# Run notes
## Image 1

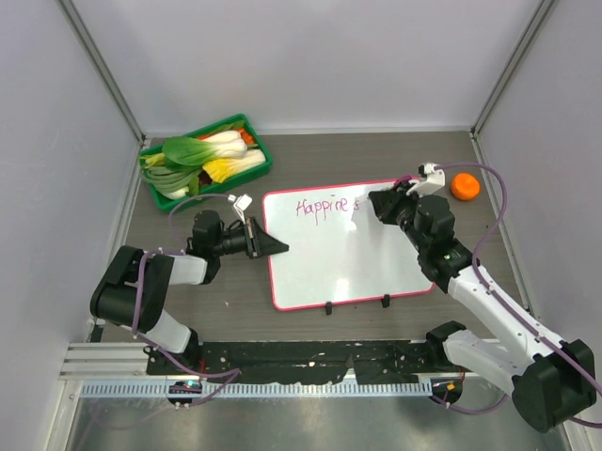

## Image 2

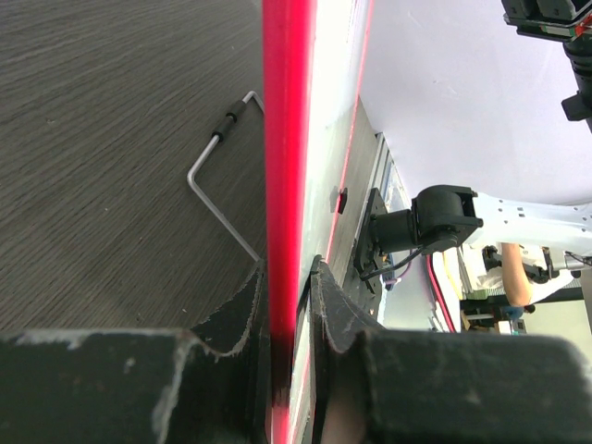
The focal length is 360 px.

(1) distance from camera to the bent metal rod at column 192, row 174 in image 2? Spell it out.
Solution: Twenty-six centimetres.
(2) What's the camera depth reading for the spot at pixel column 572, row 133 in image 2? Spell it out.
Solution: Sixty-nine centimetres.
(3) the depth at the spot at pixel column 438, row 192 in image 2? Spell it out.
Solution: Fifty centimetres.
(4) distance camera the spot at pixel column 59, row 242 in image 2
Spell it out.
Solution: Seventeen centimetres.
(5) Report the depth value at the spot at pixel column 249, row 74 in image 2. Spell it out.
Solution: Thirty-six centimetres.
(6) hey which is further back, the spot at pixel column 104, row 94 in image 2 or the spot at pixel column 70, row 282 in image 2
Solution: The spot at pixel column 104, row 94 in image 2.
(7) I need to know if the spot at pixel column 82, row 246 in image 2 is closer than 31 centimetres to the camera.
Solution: Yep.
